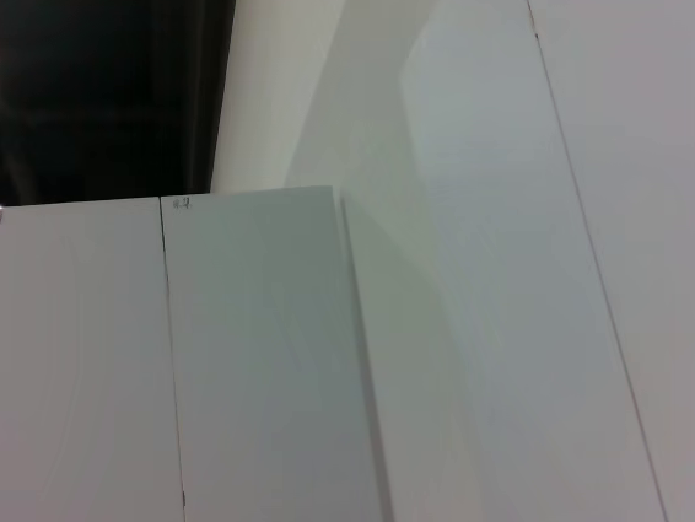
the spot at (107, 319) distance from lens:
1.33m
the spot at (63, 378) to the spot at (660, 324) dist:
1.02m
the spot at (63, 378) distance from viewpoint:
1.29m
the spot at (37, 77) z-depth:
3.76m
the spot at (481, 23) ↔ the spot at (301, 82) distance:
0.85m
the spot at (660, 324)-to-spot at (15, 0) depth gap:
2.81m
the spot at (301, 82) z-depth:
1.64m
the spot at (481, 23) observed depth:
0.84m
